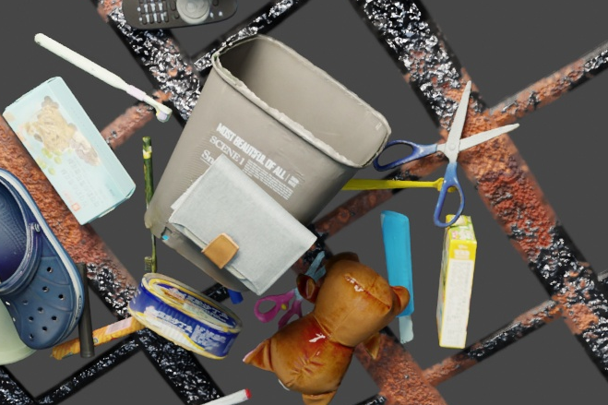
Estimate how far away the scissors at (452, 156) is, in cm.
98.5
